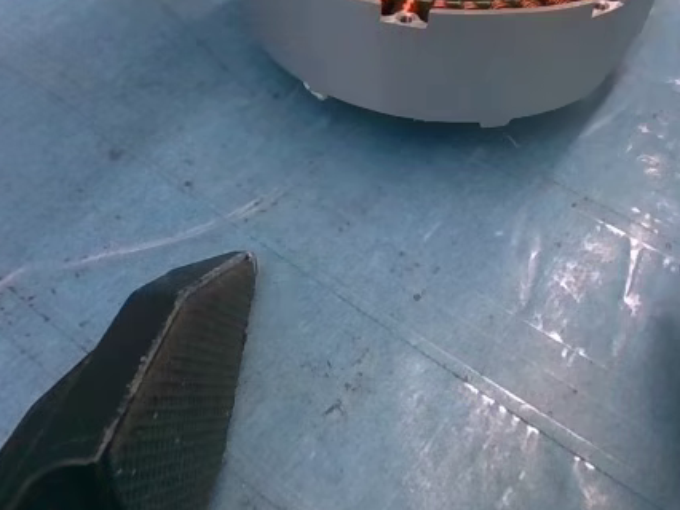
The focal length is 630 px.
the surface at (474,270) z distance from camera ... 0.112 meters
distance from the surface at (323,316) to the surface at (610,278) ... 0.052 meters
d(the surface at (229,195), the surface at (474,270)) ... 0.049 meters
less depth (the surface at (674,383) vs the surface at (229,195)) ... The surface at (674,383)
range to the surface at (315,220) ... 0.120 meters
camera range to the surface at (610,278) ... 0.110 meters
